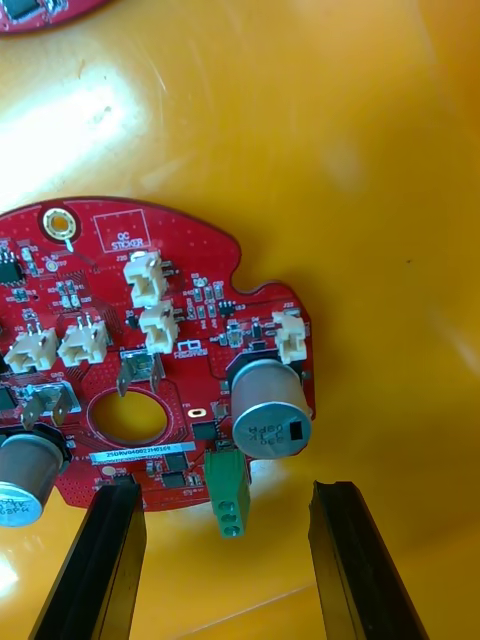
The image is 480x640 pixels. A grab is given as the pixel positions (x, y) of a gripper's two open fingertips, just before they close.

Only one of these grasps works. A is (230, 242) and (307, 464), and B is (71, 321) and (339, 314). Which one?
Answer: A

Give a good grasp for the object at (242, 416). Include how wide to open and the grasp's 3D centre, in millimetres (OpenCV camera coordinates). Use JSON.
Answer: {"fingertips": [[207, 308], [330, 430]], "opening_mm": 45, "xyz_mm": [10, 14, 86]}

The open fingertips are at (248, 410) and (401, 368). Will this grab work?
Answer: No

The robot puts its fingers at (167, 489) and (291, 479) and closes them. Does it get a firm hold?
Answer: Yes

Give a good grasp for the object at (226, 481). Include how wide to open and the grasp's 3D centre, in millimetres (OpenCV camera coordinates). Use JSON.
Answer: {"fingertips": [[172, 491], [291, 468]], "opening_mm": 32, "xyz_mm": [0, 45, 104]}

